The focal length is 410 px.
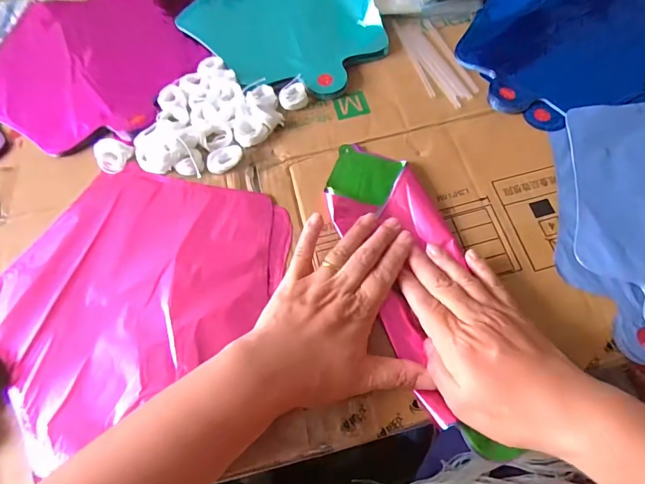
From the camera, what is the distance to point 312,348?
0.891 feet

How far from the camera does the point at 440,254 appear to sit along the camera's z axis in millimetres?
318

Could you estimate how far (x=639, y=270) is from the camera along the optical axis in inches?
11.87

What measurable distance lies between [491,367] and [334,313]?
11.0 centimetres

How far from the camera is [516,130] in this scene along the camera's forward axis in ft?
1.237

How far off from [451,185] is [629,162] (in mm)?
164

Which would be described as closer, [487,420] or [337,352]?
[487,420]

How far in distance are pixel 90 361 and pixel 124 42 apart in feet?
1.202

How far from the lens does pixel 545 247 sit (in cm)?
32.6

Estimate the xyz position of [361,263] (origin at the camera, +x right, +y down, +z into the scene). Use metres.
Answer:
(0.032, 0.017, 0.313)

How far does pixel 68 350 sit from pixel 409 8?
1.557ft

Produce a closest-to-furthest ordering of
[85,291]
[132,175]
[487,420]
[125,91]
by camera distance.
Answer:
[487,420]
[85,291]
[132,175]
[125,91]

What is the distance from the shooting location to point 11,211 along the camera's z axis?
1.331ft

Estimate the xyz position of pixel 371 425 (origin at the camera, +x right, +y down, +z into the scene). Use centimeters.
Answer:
(3.5, 13.1, 28.7)

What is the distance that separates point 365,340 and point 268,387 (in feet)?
0.245

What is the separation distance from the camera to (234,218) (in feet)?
1.201

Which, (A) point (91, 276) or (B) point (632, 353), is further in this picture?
(A) point (91, 276)

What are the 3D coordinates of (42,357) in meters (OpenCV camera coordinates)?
(-0.210, 0.087, 0.331)

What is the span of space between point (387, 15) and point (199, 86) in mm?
224

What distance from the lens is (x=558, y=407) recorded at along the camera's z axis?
0.218 meters

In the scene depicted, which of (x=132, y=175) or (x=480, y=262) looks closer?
(x=480, y=262)

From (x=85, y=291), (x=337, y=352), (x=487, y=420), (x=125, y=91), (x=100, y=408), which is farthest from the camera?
(x=125, y=91)

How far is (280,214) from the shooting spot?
1.200 feet
